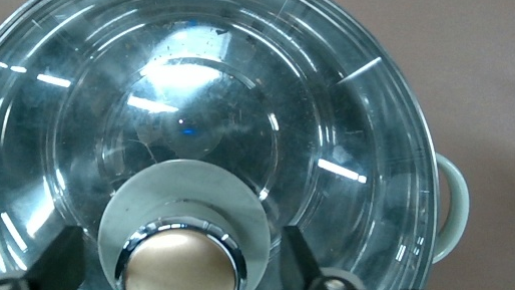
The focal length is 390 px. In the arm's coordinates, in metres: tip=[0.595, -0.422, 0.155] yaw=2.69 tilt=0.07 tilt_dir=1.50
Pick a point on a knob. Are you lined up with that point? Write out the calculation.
Knob: at (181, 277)
Spot straight below the gripper: (182, 238)
Error right in the picture ≈ 0.001 m
Error up in the picture ≈ 0.005 m, ignoring height (the point only appears below the landing spot because of the viewpoint)
Picture right, in the arm's axes = (cos(yaw), sin(yaw)) = (cos(2.69), sin(2.69)) = (-0.900, 0.436)
Picture up, in the arm's axes = (-sin(yaw), cos(yaw)) = (-0.436, -0.900)
Move = error right × picture right + error up × picture up = 0.001 × (-0.900, 0.436) + 0.005 × (-0.436, -0.900) = (-0.003, -0.004) m
Target = tip + move = (0.595, -0.422) + (-0.003, -0.004) = (0.592, -0.426) m
Distance to move = √((-0.003)² + (-0.004)²) = 0.005 m
Lined up (within 0.02 m)? 0.005 < 0.02, so yes
